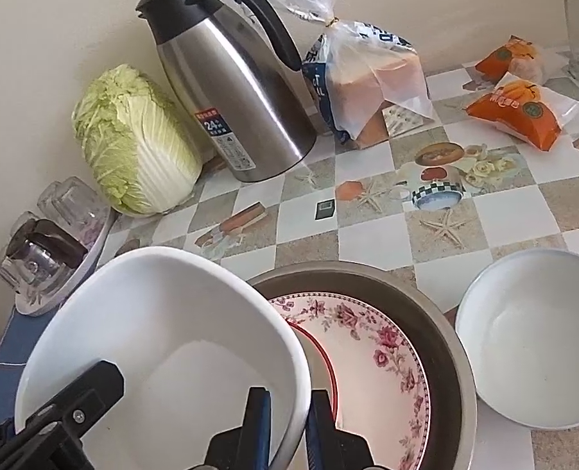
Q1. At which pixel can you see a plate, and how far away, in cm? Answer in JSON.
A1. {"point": [376, 357], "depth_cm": 23.9}

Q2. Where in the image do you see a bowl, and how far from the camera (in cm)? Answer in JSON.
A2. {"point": [171, 331], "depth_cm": 16.7}

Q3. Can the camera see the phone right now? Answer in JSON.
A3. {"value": false}

